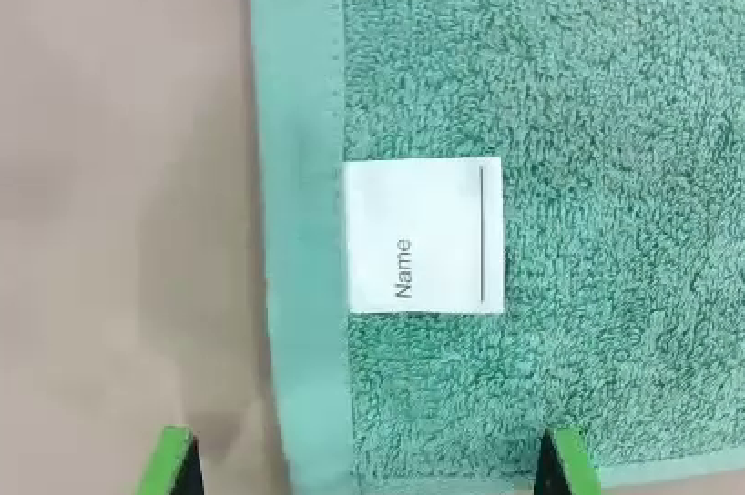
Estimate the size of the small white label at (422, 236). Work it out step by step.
True size ≈ 3.2 cm
Edge pixels: (346, 238), (502, 234)
Size in the image = √((502 - 346)² + (238 - 234)²) = 156 px
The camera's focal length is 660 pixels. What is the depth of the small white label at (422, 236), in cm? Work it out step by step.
Depth = focal length × true size / size in the image = 660 × 3.2 / 156 = 13.5 cm
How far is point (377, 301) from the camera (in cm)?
13.8
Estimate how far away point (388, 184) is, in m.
0.131
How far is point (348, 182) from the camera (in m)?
0.131
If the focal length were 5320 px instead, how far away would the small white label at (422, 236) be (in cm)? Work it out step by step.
Depth = focal length × true size / size in the image = 5320 × 3.2 / 156 = 109.1 cm
